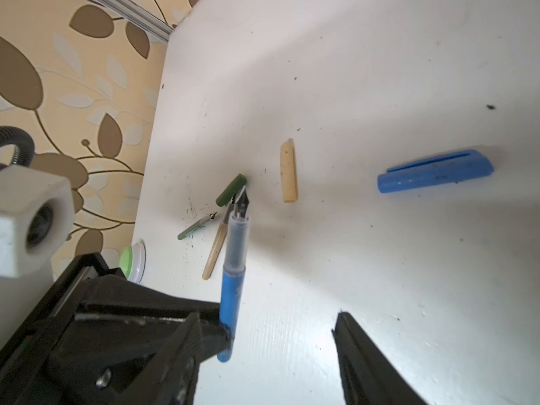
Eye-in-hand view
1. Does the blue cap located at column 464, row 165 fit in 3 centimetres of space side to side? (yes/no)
Yes.
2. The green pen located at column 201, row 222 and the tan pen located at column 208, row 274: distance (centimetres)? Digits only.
7
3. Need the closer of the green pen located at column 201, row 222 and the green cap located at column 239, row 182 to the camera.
green cap
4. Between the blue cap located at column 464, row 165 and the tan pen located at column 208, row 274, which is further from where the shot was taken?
tan pen
